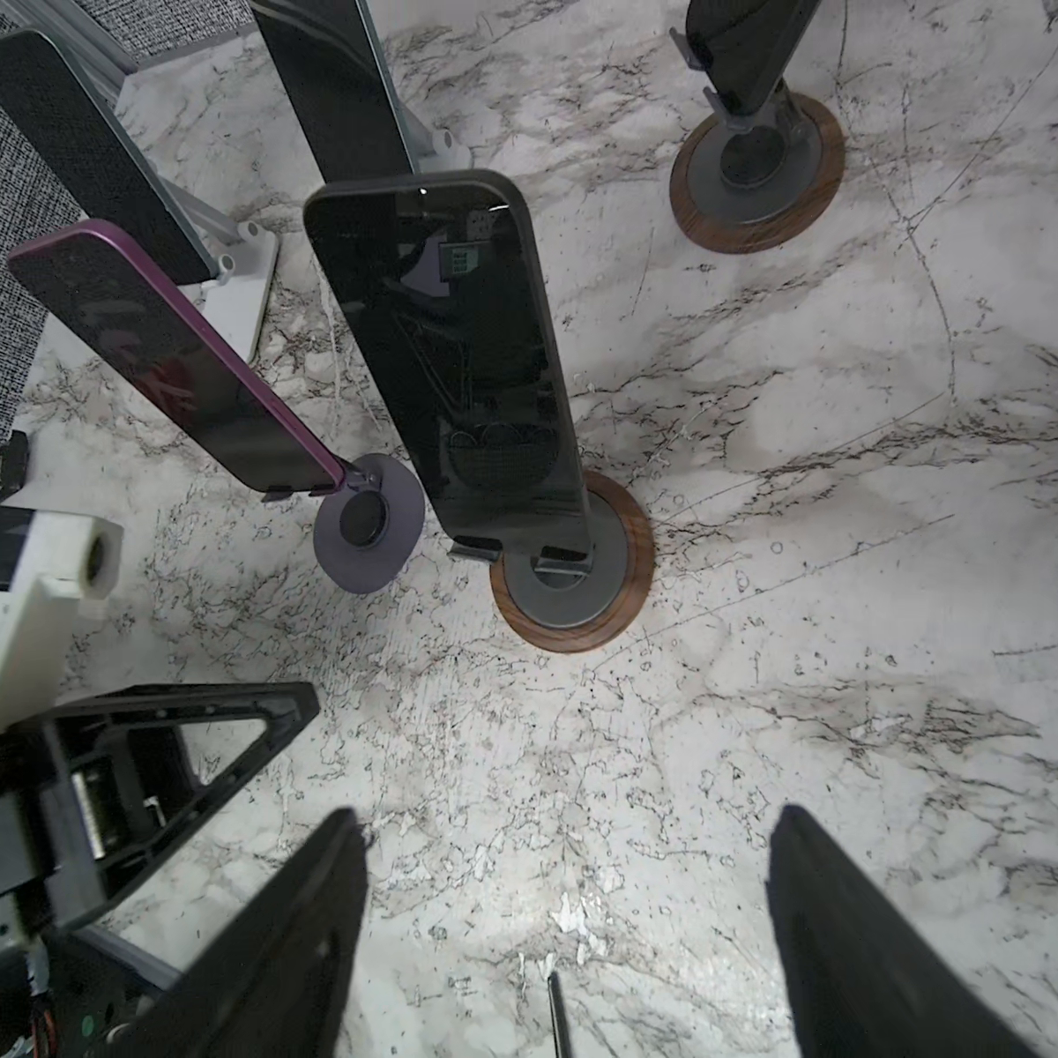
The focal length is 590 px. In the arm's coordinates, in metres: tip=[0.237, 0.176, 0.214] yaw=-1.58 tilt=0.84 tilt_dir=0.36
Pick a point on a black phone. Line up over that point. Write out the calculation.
Black phone: pixel (425, 244)
Where the gripper would land: (728, 763)
Offset right in the image: about -0.052 m
Offset up in the image: about 0.139 m
Image right, in the arm's axes = (cos(yaw), sin(yaw)) = (cos(-1.58), sin(-1.58)) = (-0.009, -1.000)
Image up, in the arm's axes = (-sin(yaw), cos(yaw)) = (1.000, -0.009)
Move = offset right * image right + offset up * image up = -0.052 * (-0.009, -1.000) + 0.139 * (1.000, -0.009) = (0.139, 0.051) m
New position = tip + move = (0.237, 0.176) + (0.139, 0.051) = (0.376, 0.227) m
Distance to move = sqrt(0.139^2 + 0.051^2) = 0.148 m
Lined up before moving (within 0.02 m)? 0.148 >= 0.02, so no
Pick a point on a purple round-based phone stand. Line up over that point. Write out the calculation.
Purple round-based phone stand: pixel (367, 531)
Where the gripper would land: (728, 763)
Offset right in the image: about -0.219 m
Offset up in the image: about 0.123 m
Image right, in the arm's axes = (cos(yaw), sin(yaw)) = (cos(-1.58), sin(-1.58)) = (-0.009, -1.000)
Image up, in the arm's axes = (-sin(yaw), cos(yaw)) = (1.000, -0.009)
Move = offset right * image right + offset up * image up = -0.219 * (-0.009, -1.000) + 0.123 * (1.000, -0.009) = (0.125, 0.218) m
New position = tip + move = (0.237, 0.176) + (0.125, 0.218) = (0.362, 0.394) m
Distance to move = sqrt(0.125^2 + 0.218^2) = 0.251 m
Lined up before moving (within 0.02 m)? 0.251 >= 0.02, so no
